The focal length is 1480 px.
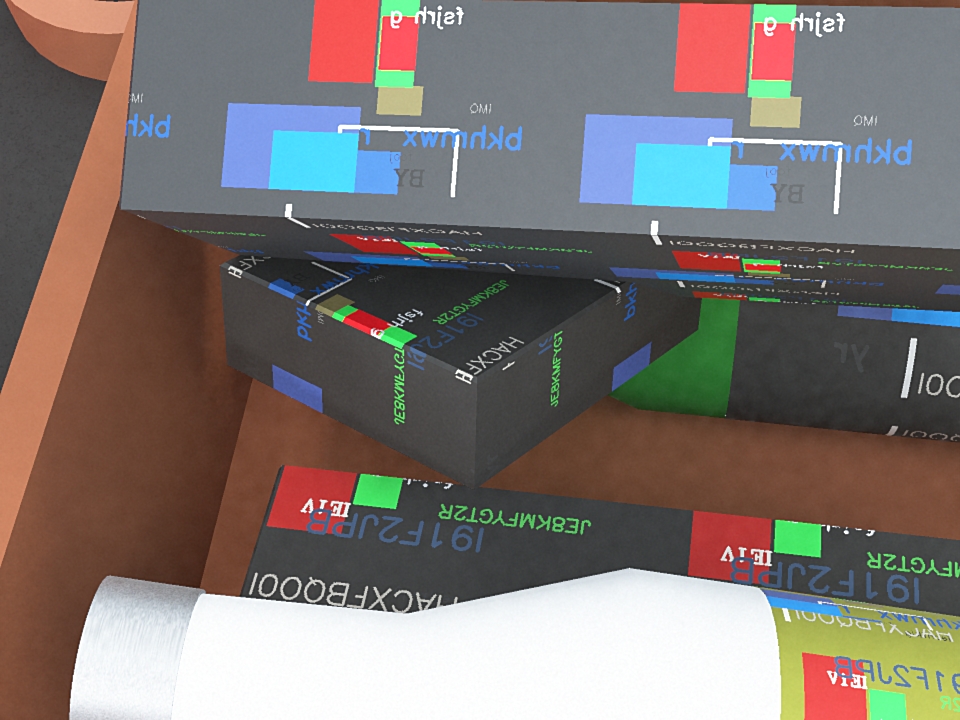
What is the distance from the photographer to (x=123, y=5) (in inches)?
18.60

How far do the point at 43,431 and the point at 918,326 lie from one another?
0.204 metres

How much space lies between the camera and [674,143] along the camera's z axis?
0.246 metres

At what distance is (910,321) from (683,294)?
63mm

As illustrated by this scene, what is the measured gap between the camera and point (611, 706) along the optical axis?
240mm

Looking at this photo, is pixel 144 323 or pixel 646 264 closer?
pixel 646 264

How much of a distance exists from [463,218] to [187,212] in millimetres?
50

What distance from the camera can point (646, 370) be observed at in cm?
37.3

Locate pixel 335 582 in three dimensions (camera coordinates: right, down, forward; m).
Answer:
(-0.032, 0.049, 0.328)

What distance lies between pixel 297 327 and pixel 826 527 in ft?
0.413

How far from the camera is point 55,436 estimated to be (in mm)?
296

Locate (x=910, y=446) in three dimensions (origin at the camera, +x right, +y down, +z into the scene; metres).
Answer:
(0.117, 0.024, 0.402)

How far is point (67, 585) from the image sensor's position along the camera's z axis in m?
0.310

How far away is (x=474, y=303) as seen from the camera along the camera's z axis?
308 millimetres

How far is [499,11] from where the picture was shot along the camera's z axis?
25.4 centimetres

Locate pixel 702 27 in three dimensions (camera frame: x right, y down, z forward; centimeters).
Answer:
(3.7, -5.5, 24.7)

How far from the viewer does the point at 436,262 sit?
30.9 cm

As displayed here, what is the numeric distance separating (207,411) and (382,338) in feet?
0.357

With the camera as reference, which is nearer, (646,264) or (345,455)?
(646,264)

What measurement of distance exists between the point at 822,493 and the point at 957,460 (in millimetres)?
38

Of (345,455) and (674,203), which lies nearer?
(674,203)

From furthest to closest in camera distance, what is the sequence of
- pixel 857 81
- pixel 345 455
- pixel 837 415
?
pixel 345 455 > pixel 837 415 > pixel 857 81

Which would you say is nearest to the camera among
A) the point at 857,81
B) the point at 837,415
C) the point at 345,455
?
the point at 857,81
